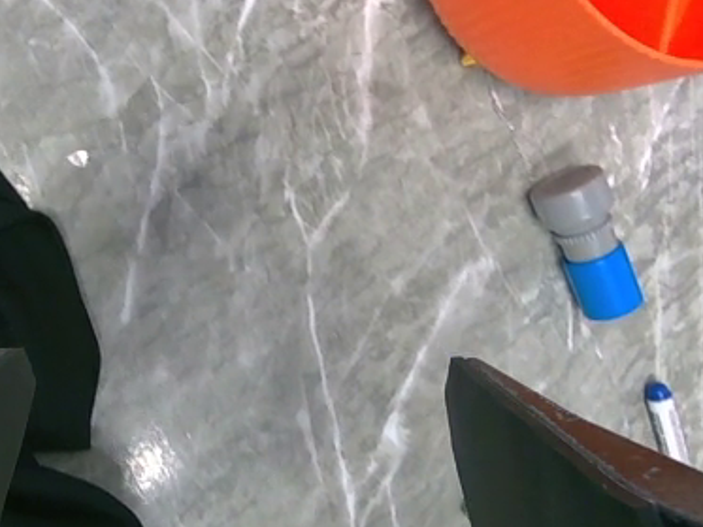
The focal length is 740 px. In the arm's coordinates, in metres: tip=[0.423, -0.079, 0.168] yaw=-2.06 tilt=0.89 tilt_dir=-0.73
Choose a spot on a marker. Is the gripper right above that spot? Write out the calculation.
Marker: pixel (658, 399)
Spot straight below the gripper: (144, 317)
Error right in the picture ~ 0.254 m
Error up in the picture ~ -0.043 m
Picture right, in the arm's axes = (cos(yaw), sin(yaw)) = (cos(-2.06), sin(-2.06)) = (-0.470, -0.883)
Picture up, in the arm's axes = (-sin(yaw), cos(yaw)) = (0.883, -0.470)
Move = error right * picture right + error up * picture up = 0.254 * (-0.470, -0.883) + (-0.043) * (0.883, -0.470) = (-0.157, -0.204) m
Goal = tip + move = (0.423, -0.079) + (-0.157, -0.204) = (0.266, -0.283) m
Distance to move = sqrt((-0.157)**2 + (-0.204)**2) = 0.257 m
Lined up (within 0.02 m)? 0.257 >= 0.02, so no
